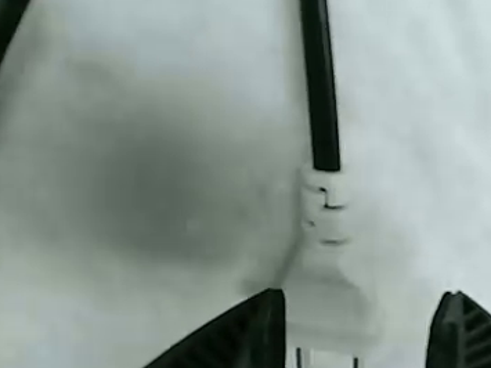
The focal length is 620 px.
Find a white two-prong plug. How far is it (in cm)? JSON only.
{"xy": [328, 284], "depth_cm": 12.8}
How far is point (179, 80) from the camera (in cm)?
10.4
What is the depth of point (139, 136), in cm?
11.0
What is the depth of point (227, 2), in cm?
9.6
